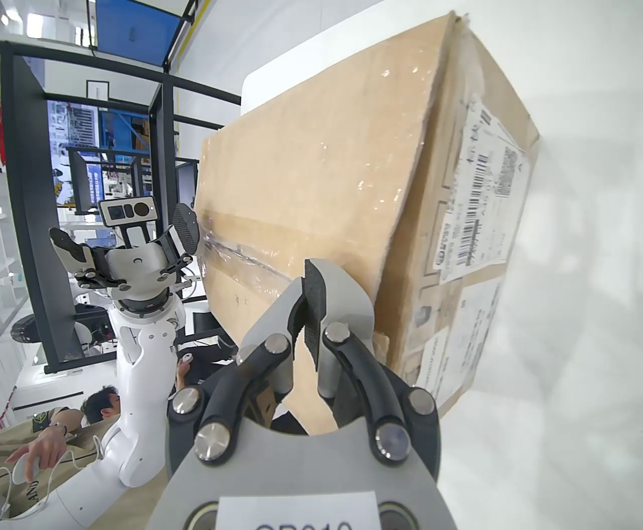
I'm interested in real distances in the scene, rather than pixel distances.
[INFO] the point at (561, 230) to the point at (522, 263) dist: 37 mm
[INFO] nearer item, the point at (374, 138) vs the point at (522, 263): The point at (374, 138)
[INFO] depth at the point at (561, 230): 175 mm
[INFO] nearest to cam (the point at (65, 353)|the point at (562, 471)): The point at (562, 471)
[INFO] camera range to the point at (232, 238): 240 mm
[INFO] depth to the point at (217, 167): 264 mm
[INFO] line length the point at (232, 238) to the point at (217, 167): 88 mm
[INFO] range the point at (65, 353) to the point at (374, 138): 966 mm
